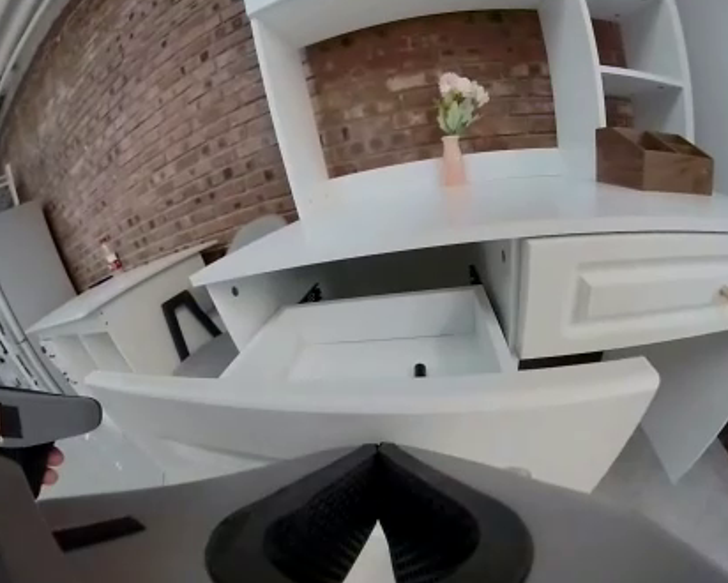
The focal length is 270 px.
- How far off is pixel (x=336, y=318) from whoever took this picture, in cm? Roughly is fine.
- around 44 centimetres
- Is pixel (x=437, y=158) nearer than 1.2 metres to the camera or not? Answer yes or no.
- yes
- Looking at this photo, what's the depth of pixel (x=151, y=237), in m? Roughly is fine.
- around 1.14 metres
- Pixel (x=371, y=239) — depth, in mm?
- around 266 millimetres
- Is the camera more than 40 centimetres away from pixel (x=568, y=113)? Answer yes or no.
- yes
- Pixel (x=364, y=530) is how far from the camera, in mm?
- around 86 millimetres
